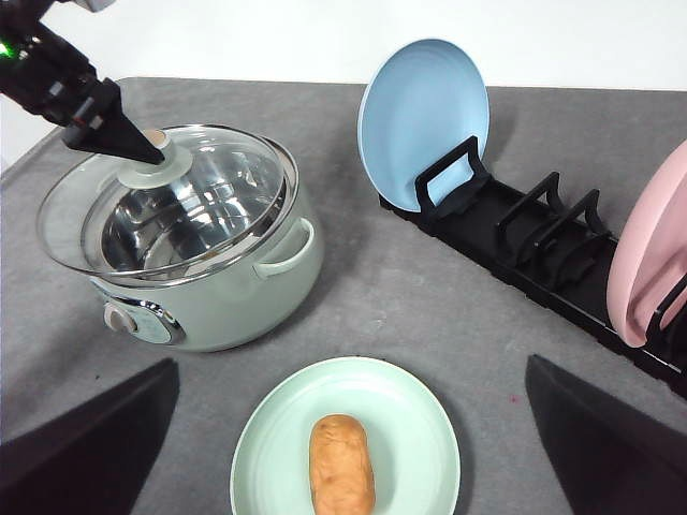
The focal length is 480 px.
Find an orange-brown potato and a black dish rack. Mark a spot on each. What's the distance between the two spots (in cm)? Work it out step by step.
Orange-brown potato: at (341, 480), depth ≈ 38.7 cm
Black dish rack: at (516, 240), depth ≈ 56.0 cm
Offset in the image plane ≈ 27.8 cm
Depth offset = 56.0 − 38.7 = 17.3 cm
Distance = √(offset in the image plane² + depth offset²) = √(27.8² + 17.3²) = 32.7 cm
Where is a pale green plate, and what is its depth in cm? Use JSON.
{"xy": [411, 439], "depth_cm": 44.2}
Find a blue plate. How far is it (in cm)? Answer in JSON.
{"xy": [425, 102], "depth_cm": 59.5}
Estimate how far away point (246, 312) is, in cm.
49.1
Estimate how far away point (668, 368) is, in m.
0.433
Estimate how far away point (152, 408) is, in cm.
9.7
